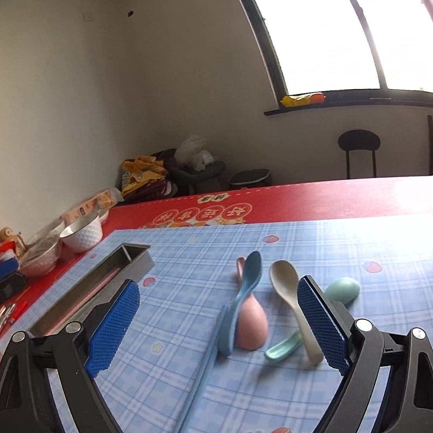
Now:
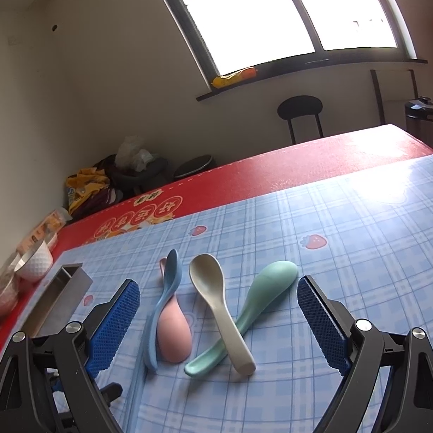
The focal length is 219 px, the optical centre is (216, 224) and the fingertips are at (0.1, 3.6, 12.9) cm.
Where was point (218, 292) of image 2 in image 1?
[294, 295]
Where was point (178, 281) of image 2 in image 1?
[259, 280]
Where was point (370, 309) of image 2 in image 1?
[410, 325]
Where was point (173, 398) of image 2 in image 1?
[244, 380]
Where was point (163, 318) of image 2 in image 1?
[244, 309]
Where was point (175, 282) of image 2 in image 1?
[257, 280]
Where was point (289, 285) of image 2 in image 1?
[353, 298]
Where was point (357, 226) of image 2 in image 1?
[407, 261]
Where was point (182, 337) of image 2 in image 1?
[259, 328]
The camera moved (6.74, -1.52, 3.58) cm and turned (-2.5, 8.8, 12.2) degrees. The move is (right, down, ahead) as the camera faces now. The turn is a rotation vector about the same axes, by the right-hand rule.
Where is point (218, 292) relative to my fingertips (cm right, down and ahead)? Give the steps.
Match in image 1: (294, 295)
Lens distortion: too large to triangulate
Depth ≈ 21.1 cm
Right of the camera ≈ 0.3 cm
Down from the camera ≈ 6.8 cm
From the fingertips = (right, down, depth) − fingertips = (0.3, 6.8, 21.1) − (0.1, 3.6, 12.9) = (0.2, 3.2, 8.2) cm
Is that point where the fingertips would close? no
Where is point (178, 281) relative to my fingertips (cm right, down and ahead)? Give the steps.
Match in image 1: (259, 280)
Lens distortion: small
Without the rotation = (259, 280) rotated by (2.5, -8.8, -12.2) degrees = (234, 262)
Parallax in x = 234 − 178 = 56 px
Pixels from centre = 234 − 216 = 18 px
Depth = (focal length × move right − pixels from centre × move ahead) ÷ parallax = (219 × 6.74 − 18 × 3.58) ÷ 56 = (1476.06 − 64.44) ÷ 56 = 1411.62 ÷ 56 = 25.2 cm
Right of the camera ≈ -4.5 cm
Down from the camera ≈ 6.7 cm
From the fingertips = (right, down, depth) − fingertips = (-4.5, 6.7, 25.2) − (0.1, 3.6, 12.9) = (-4.6, 3.1, 12.3) cm
Is that point where the fingertips would close? no
